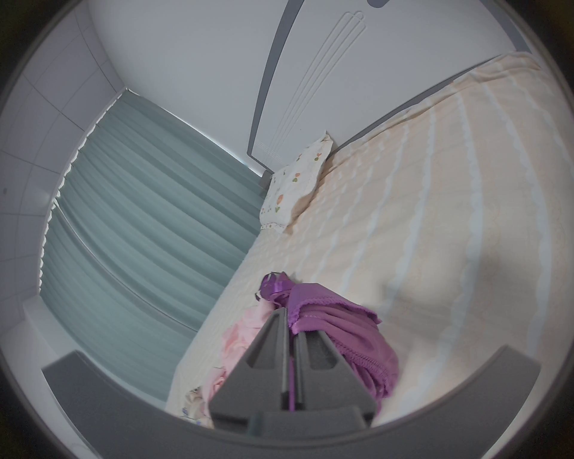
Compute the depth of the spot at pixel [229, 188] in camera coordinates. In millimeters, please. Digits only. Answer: 1426
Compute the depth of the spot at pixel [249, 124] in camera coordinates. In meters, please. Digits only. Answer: 0.833
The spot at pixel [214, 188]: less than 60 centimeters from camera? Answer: no
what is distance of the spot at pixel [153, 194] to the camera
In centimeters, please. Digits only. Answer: 117.1
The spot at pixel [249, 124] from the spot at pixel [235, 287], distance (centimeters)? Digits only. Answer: 97.0
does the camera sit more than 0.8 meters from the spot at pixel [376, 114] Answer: no
